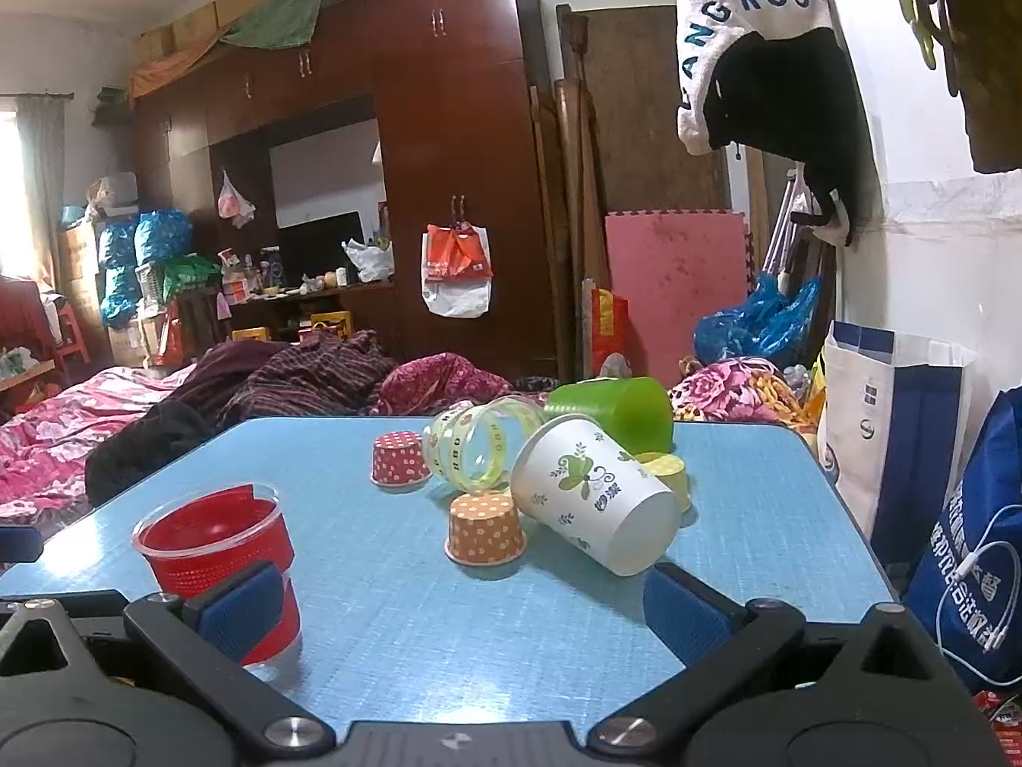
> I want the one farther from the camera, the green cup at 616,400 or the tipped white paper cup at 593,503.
The green cup.
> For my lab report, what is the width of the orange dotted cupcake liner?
4.3 cm.
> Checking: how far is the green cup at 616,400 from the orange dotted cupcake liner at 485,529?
13.7 cm.
